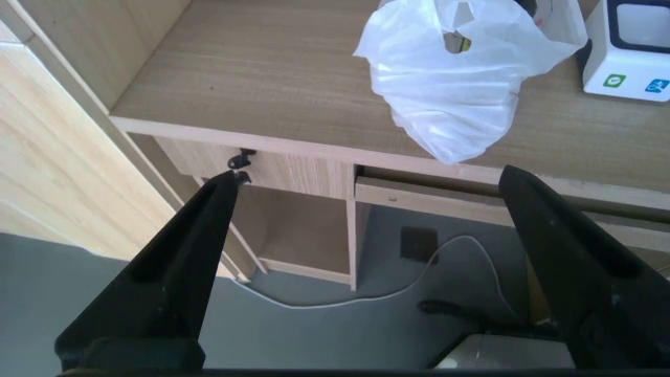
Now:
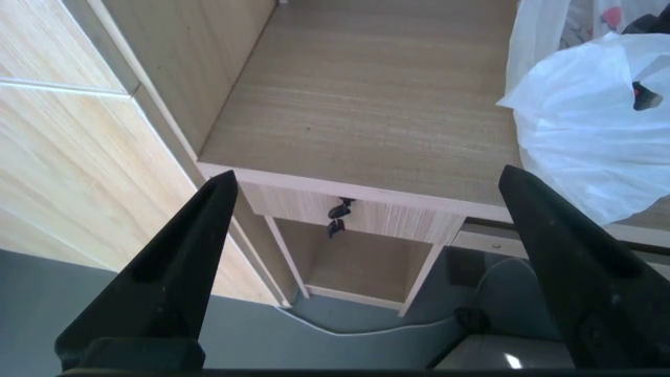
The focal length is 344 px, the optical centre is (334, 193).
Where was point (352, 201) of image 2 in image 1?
[252, 153]
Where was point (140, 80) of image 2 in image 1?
[34, 31]
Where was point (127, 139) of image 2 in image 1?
[37, 91]
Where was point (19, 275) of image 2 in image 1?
out of view
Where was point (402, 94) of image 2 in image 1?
[302, 58]
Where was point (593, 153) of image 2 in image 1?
[431, 95]
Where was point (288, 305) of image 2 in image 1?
[246, 279]
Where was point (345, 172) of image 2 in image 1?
[237, 123]
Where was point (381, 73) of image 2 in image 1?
[287, 41]
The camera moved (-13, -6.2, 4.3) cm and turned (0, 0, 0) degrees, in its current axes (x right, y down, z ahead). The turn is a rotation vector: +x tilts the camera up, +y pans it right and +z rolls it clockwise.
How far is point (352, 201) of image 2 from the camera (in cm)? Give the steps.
In image 1: (252, 153)
Lens distortion: small
With the camera's turn undone = (252, 153) rotated by (0, 0, 0) degrees = (252, 153)
Disparity in x = 252 − 352 = -100 px
Pixels from centre = 252 − 334 = -82 px
Depth = (focal length × move right − pixels from centre × move ahead) ÷ disparity = (344 × (-13) − (-82) × 4.3) ÷ (-100) = (-4472 − (-352.6)) ÷ (-100) = -4119.4 ÷ (-100) = 41.2 cm
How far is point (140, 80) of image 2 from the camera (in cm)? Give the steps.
In image 1: (34, 31)
Lens distortion: small
With the camera's turn undone = (34, 31) rotated by (0, 0, 0) degrees = (34, 31)
Disparity in x = 34 − 140 = -106 px
Pixels from centre = 34 − 334 = -300 px
Depth = (focal length × move right − pixels from centre × move ahead) ÷ disparity = (344 × (-13) − (-300) × 4.3) ÷ (-106) = (-4472 − (-1290)) ÷ (-106) = -3182 ÷ (-106) = 30.0 cm
